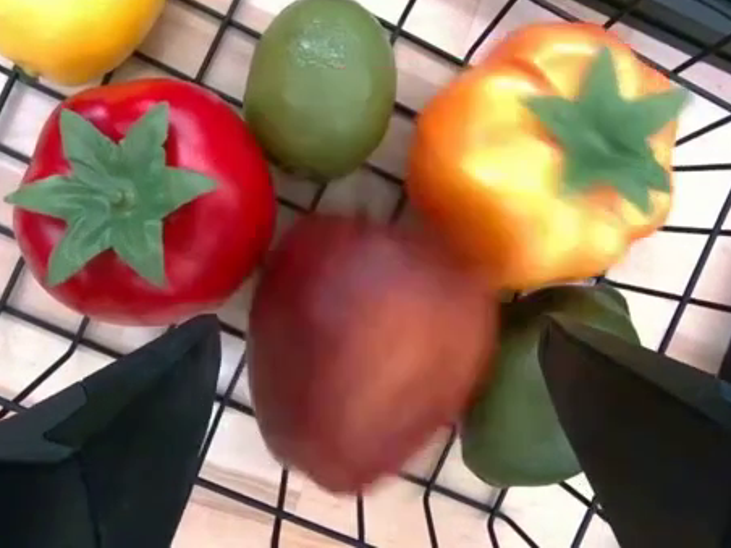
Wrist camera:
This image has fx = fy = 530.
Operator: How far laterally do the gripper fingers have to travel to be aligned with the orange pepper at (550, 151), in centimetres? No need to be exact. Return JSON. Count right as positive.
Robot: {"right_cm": 5}
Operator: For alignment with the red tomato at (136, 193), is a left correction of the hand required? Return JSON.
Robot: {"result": true}
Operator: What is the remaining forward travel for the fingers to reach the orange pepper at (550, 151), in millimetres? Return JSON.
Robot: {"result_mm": 48}
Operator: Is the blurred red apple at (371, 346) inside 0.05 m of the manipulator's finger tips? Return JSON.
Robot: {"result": true}
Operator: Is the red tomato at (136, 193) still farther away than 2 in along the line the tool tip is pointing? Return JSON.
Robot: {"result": false}
